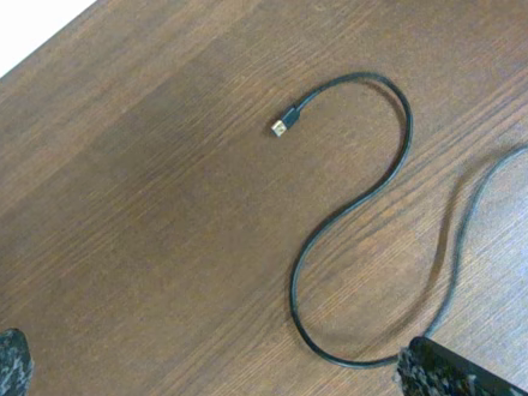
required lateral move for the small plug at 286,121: right
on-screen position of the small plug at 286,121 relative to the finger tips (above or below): above
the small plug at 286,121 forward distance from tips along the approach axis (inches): 13.0
